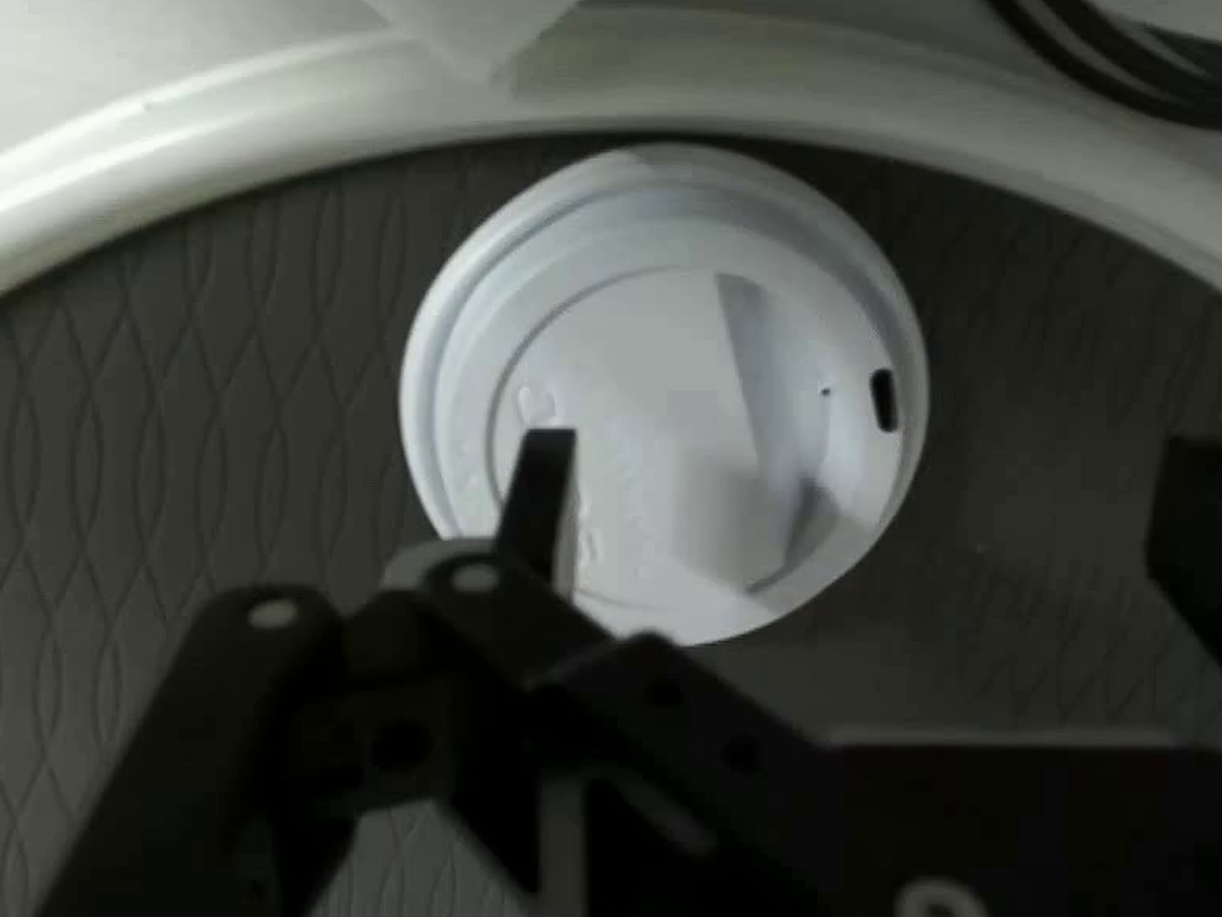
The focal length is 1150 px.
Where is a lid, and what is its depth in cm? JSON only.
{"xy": [643, 416], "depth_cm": 18.5}
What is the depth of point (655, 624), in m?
0.197
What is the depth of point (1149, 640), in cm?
23.1
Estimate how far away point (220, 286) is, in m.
0.190
